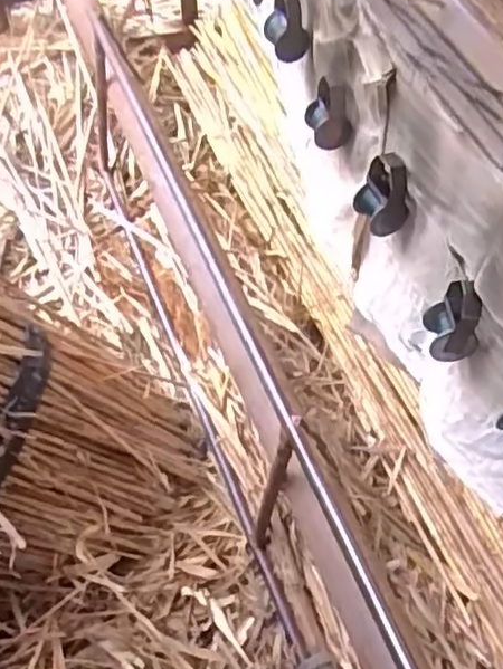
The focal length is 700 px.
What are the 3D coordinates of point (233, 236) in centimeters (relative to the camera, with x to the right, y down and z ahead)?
(-3.7, -20.2, 150.4)

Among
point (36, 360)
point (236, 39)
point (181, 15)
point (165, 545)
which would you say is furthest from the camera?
point (181, 15)

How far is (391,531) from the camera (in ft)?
3.273

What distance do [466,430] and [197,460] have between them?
0.534m

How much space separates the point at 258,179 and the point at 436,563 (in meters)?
0.952

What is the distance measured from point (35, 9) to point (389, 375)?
4.084 feet

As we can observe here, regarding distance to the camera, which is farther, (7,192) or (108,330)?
(7,192)

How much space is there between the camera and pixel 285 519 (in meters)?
1.017

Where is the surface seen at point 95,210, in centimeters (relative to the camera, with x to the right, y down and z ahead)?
(-30.7, -24.1, 144.4)

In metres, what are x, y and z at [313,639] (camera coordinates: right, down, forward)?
(0.086, 0.425, 0.938)

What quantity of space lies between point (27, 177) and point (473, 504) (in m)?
1.116

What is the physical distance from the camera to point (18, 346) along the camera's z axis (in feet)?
2.856

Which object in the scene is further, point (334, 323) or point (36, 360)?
point (334, 323)

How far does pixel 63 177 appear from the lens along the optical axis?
154.5 cm

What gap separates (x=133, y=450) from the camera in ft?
3.334

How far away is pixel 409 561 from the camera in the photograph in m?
0.994

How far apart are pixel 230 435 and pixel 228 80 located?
974 mm

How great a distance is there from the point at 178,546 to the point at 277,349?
38.2cm

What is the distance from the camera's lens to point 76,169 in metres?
1.623

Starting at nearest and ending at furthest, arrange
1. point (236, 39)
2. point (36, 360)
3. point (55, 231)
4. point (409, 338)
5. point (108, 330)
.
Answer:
point (409, 338), point (36, 360), point (108, 330), point (55, 231), point (236, 39)

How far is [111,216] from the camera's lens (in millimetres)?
1439

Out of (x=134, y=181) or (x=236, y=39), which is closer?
(x=134, y=181)

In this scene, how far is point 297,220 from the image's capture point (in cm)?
151.7
